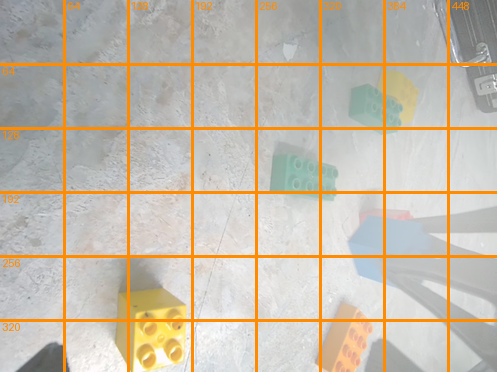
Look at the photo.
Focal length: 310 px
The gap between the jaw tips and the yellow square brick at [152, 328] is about 9 centimetres.
